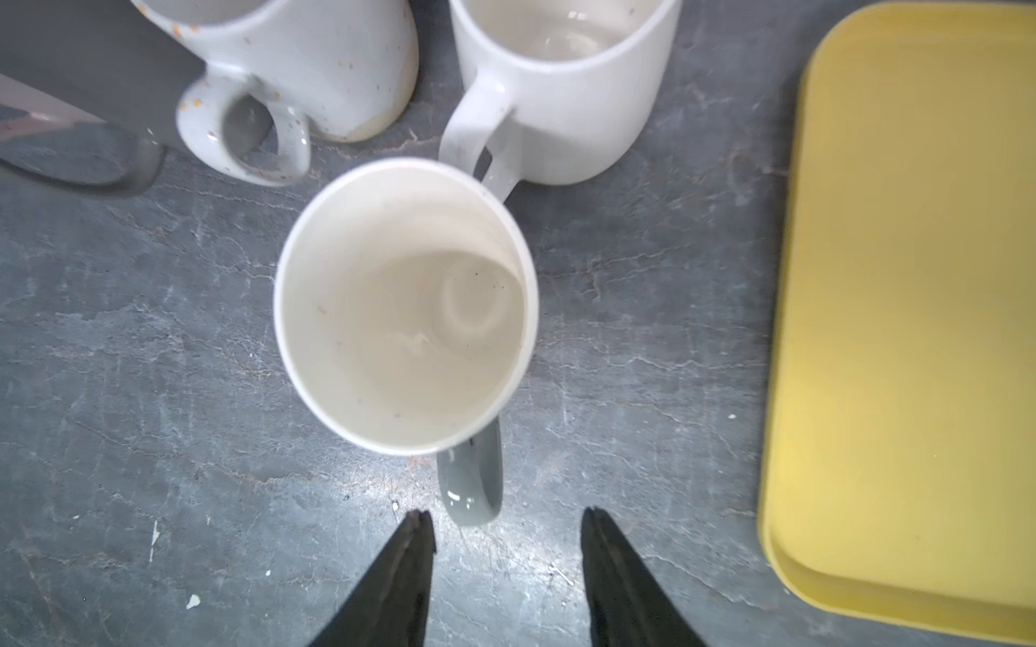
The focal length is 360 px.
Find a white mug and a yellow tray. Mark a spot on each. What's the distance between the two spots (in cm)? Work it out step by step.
White mug: at (321, 57), depth ≈ 14.2 cm
Yellow tray: at (897, 497), depth ≈ 17.8 cm
Offset across the image ≈ 32.0 cm
Depth offset = 17.8 - 14.2 = 3.6 cm
Straight-line distance = √(offset across the image² + depth offset²) = √(32.0² + 3.6²) = 32.2 cm
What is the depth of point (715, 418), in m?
0.191
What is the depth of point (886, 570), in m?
0.178
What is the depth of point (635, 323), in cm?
19.6
